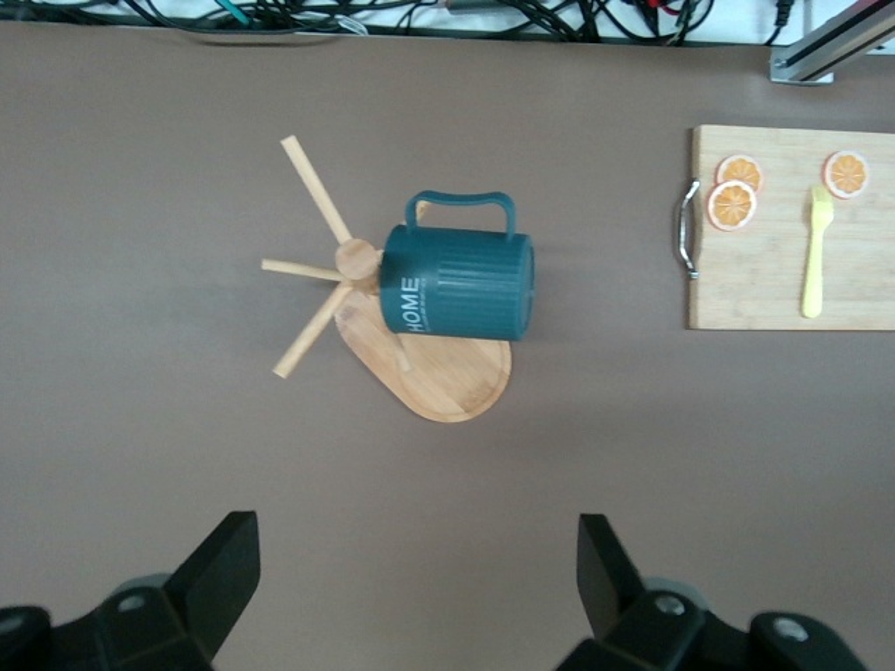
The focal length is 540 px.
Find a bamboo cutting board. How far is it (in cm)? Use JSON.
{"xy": [764, 287], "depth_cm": 64.0}
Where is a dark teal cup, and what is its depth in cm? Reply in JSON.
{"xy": [460, 284], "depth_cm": 35.9}
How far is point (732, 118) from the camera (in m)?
0.643
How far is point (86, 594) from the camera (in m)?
0.581
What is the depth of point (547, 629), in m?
0.641
